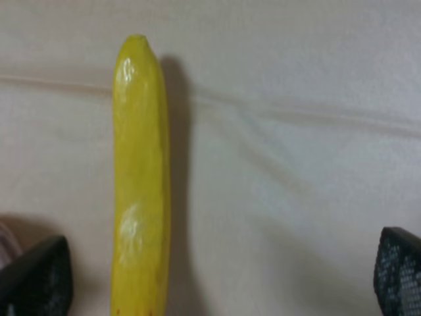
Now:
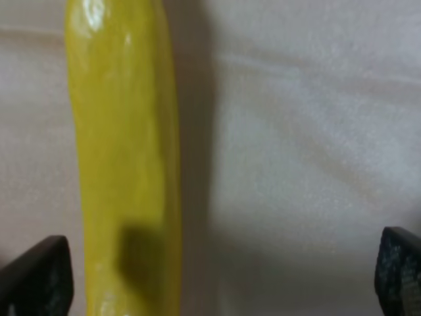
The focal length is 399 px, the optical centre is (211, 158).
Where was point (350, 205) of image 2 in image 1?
[273, 186]
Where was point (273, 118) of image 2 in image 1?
[224, 134]
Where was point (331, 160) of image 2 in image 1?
[260, 159]
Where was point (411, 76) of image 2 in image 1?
[301, 110]
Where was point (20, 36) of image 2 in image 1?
[76, 88]
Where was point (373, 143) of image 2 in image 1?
[283, 148]
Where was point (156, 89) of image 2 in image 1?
[159, 110]
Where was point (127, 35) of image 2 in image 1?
[145, 83]
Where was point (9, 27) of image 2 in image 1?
[70, 83]
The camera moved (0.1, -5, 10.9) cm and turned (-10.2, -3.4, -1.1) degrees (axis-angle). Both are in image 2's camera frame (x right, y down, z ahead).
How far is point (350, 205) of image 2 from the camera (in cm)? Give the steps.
Match in image 1: (273, 186)
Lens distortion: small
Without the rotation = (273, 186) rotated by (10.2, 3.4, 1.1) degrees = (298, 116)
Shift in y = 116 − 205 = -89 px
Pixels from centre = 116 − 158 = -42 px
Depth = (focal length × move down − pixels from centre × move ahead) / shift = (399 × (-5) − (-42) × 10.9) / (-89) = (-1995 − (-457.8)) / (-89) = -1537.2 / (-89) = 17.3 cm
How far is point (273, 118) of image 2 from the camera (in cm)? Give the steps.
Match in image 1: (224, 134)
Lens distortion: small
Without the rotation = (224, 134) rotated by (10.2, 3.4, 1.1) degrees = (250, 61)
Shift in y = 61 − 118 = -57 px
Pixels from centre = 61 − 158 = -97 px
Depth = (focal length × move down − pixels from centre × move ahead) / shift = (399 × (-5) − (-97) × 10.9) / (-57) = (-1995 − (-1057.3)) / (-57) = -937.7 / (-57) = 16.5 cm
